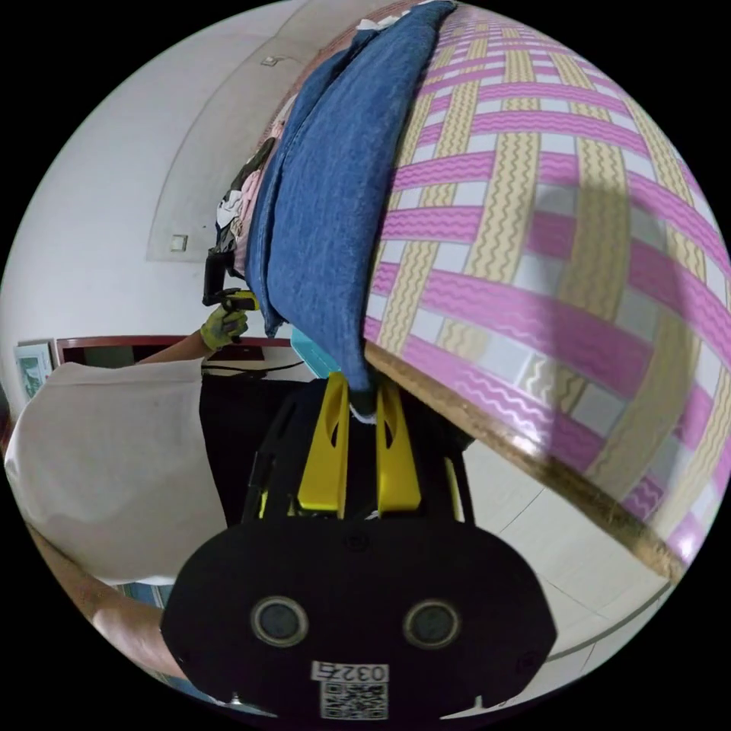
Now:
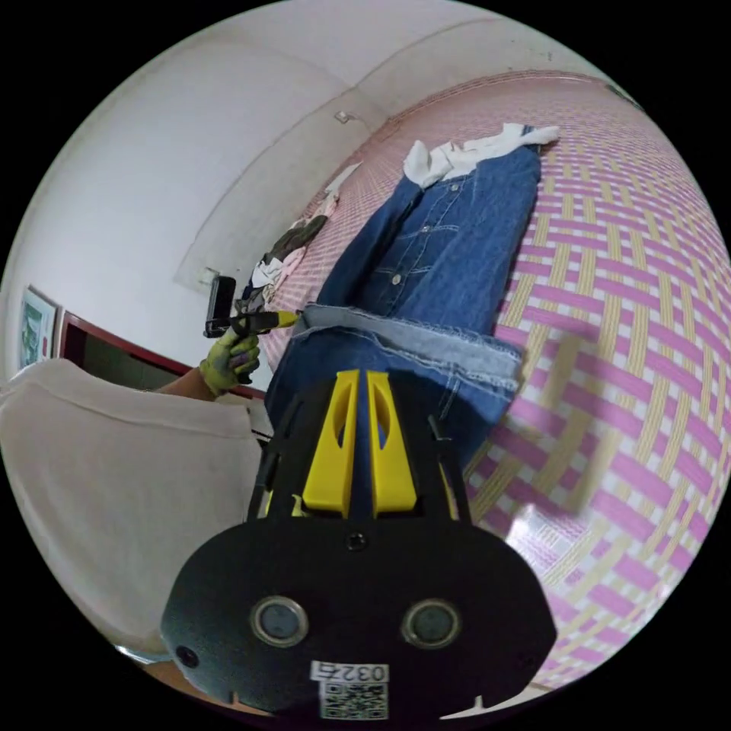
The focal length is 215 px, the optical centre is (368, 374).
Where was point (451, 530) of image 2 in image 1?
on the gripper
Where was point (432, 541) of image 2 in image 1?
on the gripper
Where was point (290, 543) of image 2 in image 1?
on the gripper
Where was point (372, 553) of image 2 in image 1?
on the gripper
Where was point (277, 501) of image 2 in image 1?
on the gripper
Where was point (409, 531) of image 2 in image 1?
on the gripper
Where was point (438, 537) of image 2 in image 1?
on the gripper
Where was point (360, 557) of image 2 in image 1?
on the gripper
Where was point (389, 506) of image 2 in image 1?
on the gripper
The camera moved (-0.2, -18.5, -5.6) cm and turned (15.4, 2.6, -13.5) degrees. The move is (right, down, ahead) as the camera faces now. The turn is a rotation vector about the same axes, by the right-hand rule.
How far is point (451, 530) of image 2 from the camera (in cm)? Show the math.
In image 1: it moves with the camera, so can't triangulate
Depth ≈ 4.6 cm
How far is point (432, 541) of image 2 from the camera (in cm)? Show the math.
In image 1: it moves with the camera, so can't triangulate
Depth ≈ 4.4 cm
